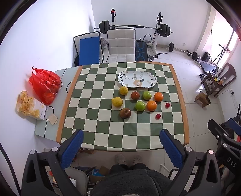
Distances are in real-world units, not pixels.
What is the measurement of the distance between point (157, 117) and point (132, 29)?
45.63 inches

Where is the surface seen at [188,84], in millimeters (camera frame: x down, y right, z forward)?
(-388, 1427, 1546)

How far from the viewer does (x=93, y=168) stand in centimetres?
90.1

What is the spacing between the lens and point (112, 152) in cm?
106.8

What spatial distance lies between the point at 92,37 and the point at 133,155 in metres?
1.667

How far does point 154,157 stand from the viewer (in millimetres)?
1015

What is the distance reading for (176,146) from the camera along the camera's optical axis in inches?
2.89

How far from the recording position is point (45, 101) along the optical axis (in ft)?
1.900

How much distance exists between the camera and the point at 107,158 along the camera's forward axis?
3.397 feet

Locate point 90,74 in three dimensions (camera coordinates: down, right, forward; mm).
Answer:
(-235, -252, 719)

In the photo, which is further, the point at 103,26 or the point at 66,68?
the point at 103,26

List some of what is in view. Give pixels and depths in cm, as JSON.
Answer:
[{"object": "checkered table", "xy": [90, 120], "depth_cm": 54.5}, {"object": "white chair", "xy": [121, 43], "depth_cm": 115.7}, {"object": "red plastic bag", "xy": [43, 85], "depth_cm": 51.6}, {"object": "oval patterned plate", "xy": [128, 75], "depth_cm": 68.2}]

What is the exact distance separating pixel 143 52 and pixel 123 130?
5.812 feet

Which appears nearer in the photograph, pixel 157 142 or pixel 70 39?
pixel 157 142

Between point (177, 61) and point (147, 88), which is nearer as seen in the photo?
point (147, 88)

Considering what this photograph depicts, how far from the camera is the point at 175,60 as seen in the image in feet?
6.185

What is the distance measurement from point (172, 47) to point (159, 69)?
196.9 cm

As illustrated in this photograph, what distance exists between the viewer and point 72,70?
2.497 feet
